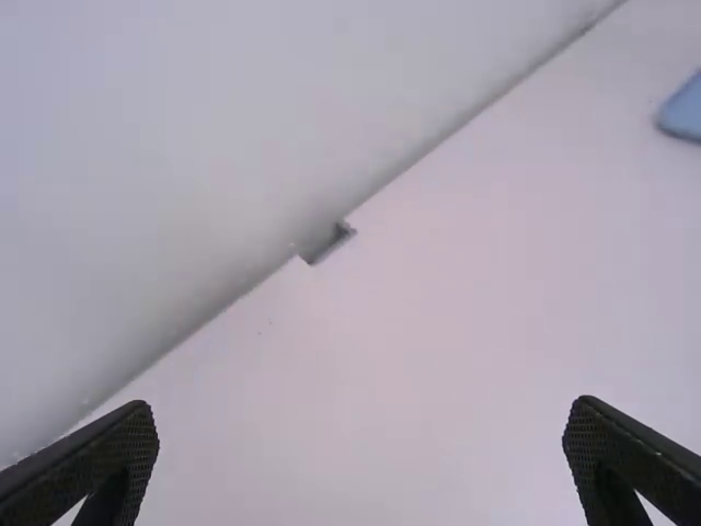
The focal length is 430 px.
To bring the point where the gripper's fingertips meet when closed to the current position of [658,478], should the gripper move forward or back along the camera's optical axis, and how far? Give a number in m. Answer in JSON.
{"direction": "back", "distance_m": 0.028}

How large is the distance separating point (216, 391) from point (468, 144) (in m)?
0.410

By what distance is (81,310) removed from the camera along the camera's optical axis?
14.67 inches

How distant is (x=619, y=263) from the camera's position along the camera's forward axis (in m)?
0.386

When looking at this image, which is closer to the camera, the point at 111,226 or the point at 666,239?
the point at 111,226

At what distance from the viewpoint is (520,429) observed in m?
0.314

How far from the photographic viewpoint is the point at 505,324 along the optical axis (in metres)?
0.371

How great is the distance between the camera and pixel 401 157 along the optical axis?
1.782 ft

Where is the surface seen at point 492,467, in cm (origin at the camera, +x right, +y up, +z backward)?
(9.4, -14.2, -30.2)

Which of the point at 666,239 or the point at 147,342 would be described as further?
the point at 147,342

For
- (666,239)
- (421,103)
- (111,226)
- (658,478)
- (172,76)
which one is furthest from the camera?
(421,103)

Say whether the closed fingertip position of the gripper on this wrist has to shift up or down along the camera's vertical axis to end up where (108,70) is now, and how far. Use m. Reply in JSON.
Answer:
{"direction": "up", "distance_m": 0.173}

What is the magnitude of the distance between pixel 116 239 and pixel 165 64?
0.149 metres

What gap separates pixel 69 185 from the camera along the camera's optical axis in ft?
1.042

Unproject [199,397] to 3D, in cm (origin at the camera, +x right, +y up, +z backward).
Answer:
(-14.6, -11.9, -38.9)

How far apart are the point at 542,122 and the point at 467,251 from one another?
0.233m

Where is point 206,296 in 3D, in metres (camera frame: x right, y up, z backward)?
(-0.163, -0.031, -0.454)

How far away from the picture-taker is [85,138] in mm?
309

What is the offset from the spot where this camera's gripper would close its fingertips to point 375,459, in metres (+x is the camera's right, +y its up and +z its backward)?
(0.011, -0.111, -0.228)

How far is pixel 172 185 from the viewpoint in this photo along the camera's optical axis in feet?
1.212

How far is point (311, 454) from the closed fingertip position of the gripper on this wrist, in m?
0.268

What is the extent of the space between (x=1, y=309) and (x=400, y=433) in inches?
12.80

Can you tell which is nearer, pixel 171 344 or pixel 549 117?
pixel 171 344

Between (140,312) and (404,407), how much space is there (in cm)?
26.6

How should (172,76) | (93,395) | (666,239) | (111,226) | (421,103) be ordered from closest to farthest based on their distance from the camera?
(172,76)
(111,226)
(666,239)
(93,395)
(421,103)

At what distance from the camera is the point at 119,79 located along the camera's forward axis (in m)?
0.304

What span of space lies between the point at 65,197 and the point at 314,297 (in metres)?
0.227
